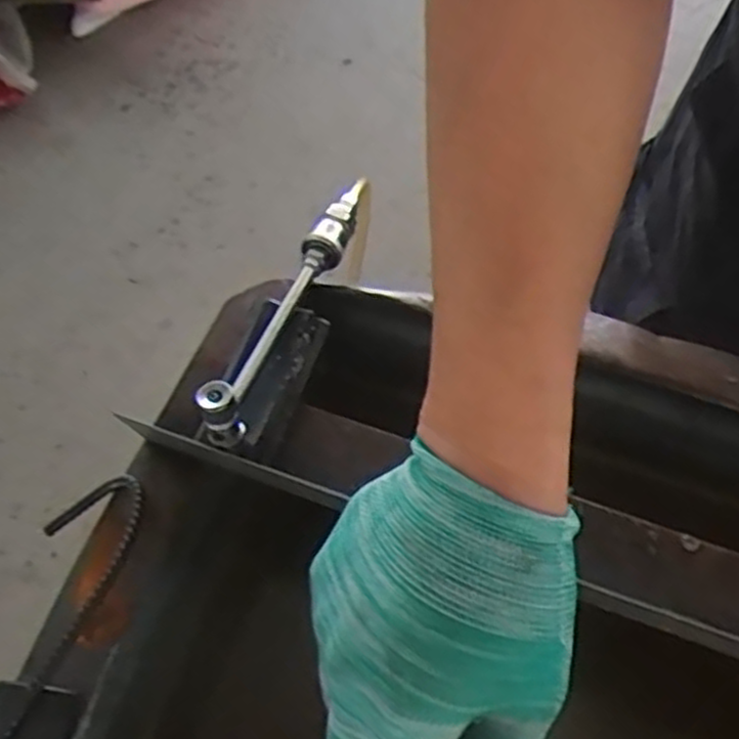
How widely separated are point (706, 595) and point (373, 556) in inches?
6.49

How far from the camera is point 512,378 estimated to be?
0.920 feet

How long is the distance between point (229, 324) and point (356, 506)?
0.164 metres

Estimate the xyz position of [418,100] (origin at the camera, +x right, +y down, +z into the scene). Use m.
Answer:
(0.090, -0.495, 1.438)

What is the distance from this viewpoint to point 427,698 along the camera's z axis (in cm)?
26.1

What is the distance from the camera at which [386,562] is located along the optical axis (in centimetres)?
28.9

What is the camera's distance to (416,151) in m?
1.398

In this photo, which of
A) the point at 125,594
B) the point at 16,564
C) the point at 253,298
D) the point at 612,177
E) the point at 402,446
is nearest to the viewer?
the point at 612,177

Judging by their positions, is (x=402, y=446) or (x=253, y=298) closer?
(x=402, y=446)

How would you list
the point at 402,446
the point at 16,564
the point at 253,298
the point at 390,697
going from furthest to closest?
the point at 16,564 > the point at 253,298 > the point at 402,446 > the point at 390,697

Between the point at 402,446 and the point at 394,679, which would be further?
the point at 402,446

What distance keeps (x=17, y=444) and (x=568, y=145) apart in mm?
1174

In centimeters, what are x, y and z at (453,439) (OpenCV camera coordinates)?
(3.2, 2.7, 29.6)

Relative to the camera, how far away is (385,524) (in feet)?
0.993

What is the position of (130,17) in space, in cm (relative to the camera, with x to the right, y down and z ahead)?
(-53.1, -78.1, 173.3)

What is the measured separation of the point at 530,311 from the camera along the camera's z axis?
11.25 inches

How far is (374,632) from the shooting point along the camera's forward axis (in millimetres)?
275

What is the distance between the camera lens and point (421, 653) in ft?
0.873

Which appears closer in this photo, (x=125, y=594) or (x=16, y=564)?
(x=125, y=594)

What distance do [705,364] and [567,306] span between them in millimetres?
161

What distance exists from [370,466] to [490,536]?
0.129m

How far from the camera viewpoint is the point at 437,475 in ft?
0.974

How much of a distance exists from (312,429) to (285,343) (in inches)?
1.81
